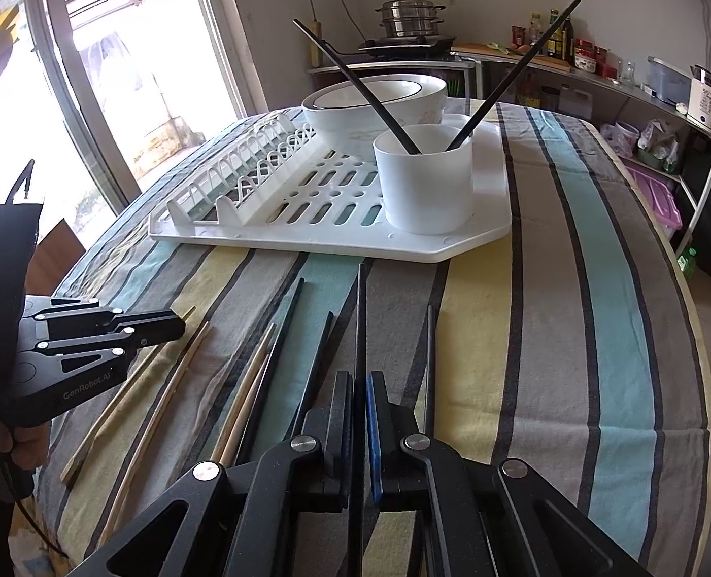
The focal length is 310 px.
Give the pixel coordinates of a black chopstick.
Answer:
(360, 319)

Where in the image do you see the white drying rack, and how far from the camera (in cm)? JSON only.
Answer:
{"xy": [307, 206], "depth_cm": 27.7}

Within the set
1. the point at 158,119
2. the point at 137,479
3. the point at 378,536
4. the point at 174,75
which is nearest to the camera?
the point at 378,536

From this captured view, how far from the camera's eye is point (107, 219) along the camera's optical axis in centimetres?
84.8

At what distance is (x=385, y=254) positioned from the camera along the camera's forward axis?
202 millimetres

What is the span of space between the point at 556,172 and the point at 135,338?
15.80 inches

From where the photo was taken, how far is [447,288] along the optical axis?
19.3 centimetres

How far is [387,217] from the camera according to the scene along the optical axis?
227 millimetres

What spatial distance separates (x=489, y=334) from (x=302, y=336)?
111 millimetres

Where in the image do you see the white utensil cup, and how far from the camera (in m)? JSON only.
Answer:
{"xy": [426, 180], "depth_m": 0.181}

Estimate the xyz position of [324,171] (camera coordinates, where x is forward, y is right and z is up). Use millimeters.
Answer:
(318, -33, 126)

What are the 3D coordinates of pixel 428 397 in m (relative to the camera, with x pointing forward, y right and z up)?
(0.148, 0.037, -0.055)

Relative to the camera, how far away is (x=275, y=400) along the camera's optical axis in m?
0.16

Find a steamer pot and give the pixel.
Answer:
(410,17)

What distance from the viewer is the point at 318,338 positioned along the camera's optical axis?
183mm

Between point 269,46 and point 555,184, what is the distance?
124.0cm

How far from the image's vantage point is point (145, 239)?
1.069 feet

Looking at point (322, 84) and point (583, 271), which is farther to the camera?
point (322, 84)

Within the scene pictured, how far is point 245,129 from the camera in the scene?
0.55 m

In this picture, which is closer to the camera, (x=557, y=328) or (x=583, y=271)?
(x=557, y=328)

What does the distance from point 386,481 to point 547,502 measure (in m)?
0.04
